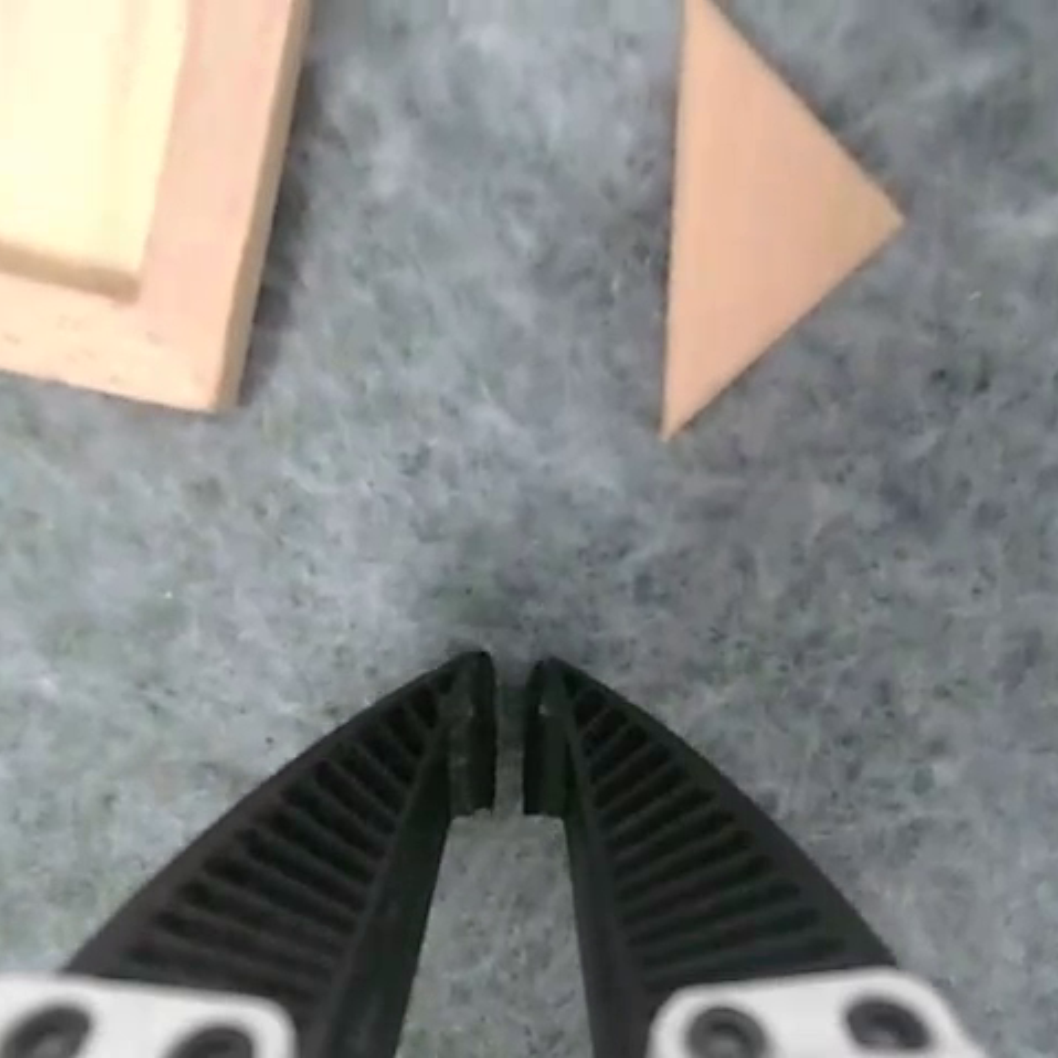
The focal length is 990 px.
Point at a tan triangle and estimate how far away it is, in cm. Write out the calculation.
Pixel: (756, 208)
Edges: (673, 216), (898, 227)
Apparent span = sqrt((898 - 673)^2 + (227 - 216)^2) = 225 px
Real span: about 2.4 cm
Distance from the camera = focal length * real span / apparent span = 990 * 2.4 / 225 = 10.6 cm
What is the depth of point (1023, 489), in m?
0.127
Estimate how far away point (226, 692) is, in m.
0.119
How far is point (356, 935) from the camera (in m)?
0.084
